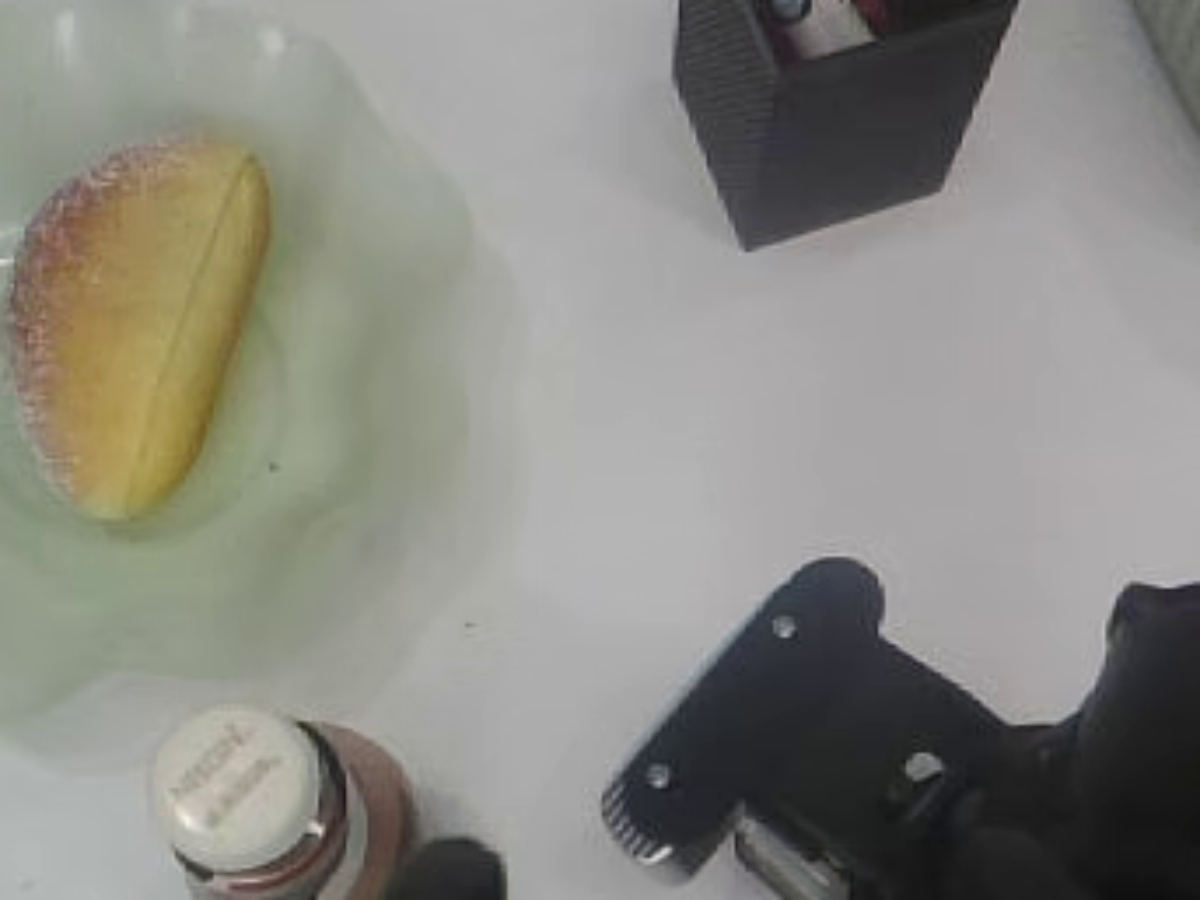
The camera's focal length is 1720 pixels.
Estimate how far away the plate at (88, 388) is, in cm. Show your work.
Real size ≈ 20.4 cm
Opposite edges: (16, 3), (141, 671)
Size in the image = √((141 − 16)² + (671 − 3)²) = 680 px
Distance = focal length × real size ÷ size in the image = 1720 × 20.4 ÷ 680 = 51.6 cm
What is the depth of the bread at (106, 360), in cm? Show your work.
Real size ≈ 10.8 cm
Opposite edges: (63, 491), (180, 139)
Size in the image = √((180 − 63)² + (491 − 139)²) = 371 px
Distance = focal length × real size ÷ size in the image = 1720 × 10.8 ÷ 371 = 50.1 cm
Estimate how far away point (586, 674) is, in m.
0.52
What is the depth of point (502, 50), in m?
0.58
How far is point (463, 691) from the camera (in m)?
0.51
